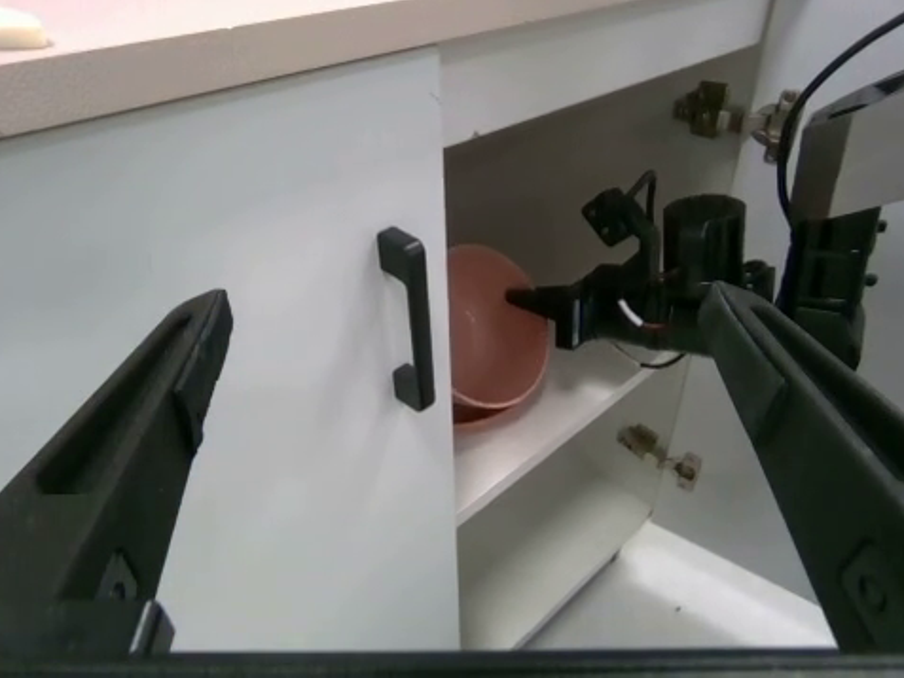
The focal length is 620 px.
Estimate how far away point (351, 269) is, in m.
0.290
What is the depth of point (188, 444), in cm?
10.8
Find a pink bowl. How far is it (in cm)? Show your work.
Position in the image: (497, 334)
Opposite edges: (496, 253), (502, 408)
Apparent span = √((502 − 496)² + (408 − 253)²) = 155 px
Physical span ≈ 14.8 cm
Distance = focal length × physical span / apparent span = 620 × 14.8 / 155 = 59.2 cm
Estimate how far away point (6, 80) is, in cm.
16.4
